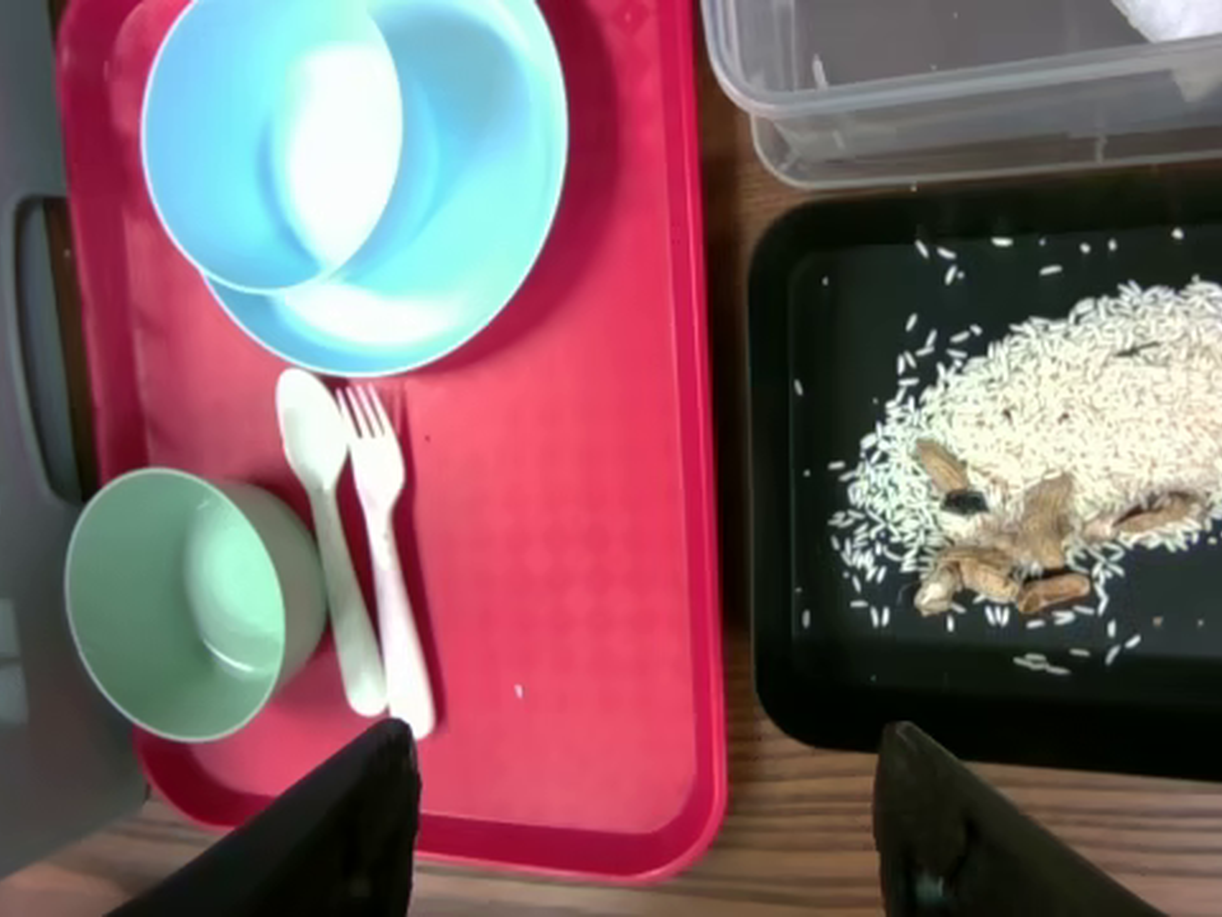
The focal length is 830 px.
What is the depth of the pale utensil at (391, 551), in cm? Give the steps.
Actual size: about 15.7 cm
Opposite edges: (364, 389), (423, 738)
Size in pixels = sqrt((423 - 364)^2 + (738 - 389)^2) = 354 px
Distance from the camera = focal length * actual size / size in pixels = 830 * 15.7 / 354 = 36.8 cm
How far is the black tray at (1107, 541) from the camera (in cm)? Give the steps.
Actual size: about 19.9 cm
Opposite edges: (1107, 174), (1107, 767)
Size in pixels = 767 - 174 = 593 px
Distance from the camera = focal length * actual size / size in pixels = 830 * 19.9 / 593 = 27.9 cm
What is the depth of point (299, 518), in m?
0.379
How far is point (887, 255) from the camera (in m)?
0.298
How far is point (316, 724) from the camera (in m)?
0.391
